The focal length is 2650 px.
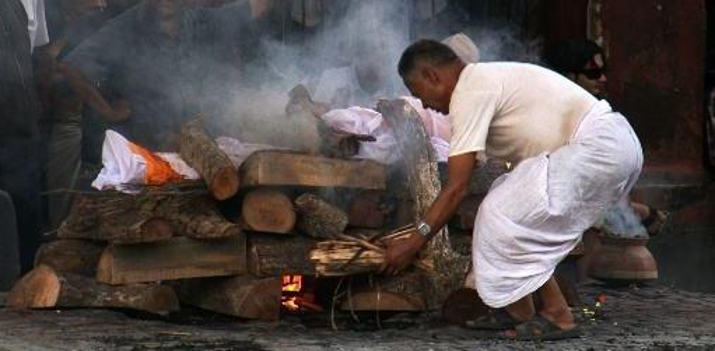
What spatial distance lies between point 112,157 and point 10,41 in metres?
2.81

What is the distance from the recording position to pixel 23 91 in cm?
1598

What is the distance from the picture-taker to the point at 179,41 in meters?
16.3

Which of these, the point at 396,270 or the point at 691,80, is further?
the point at 691,80

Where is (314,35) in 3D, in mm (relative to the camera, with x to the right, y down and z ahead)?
(-294, -949, 17952)

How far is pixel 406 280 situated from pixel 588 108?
1.36m

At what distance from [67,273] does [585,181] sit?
2.68m

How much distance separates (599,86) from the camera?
54.3 feet

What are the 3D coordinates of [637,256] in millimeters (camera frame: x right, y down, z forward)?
(1665, 483, 15732)

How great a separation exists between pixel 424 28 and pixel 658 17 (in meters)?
1.65

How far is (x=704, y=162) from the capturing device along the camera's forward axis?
1869cm

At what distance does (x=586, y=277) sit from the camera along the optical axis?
1594 cm

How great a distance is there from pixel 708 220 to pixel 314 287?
5109mm

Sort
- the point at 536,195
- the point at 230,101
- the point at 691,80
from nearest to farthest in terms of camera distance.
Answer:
the point at 536,195 < the point at 230,101 < the point at 691,80

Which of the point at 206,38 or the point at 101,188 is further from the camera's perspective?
the point at 206,38

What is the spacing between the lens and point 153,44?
16.3 m

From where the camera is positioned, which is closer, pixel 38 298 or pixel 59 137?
pixel 38 298

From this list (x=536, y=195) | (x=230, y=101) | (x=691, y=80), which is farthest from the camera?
(x=691, y=80)

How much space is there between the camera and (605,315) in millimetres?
13668

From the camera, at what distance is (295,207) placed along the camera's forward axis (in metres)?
12.9

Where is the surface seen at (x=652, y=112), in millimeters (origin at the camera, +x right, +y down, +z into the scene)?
(2012, -429, 18016)

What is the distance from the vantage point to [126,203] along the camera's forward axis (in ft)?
41.8

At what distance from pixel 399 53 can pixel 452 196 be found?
208 inches
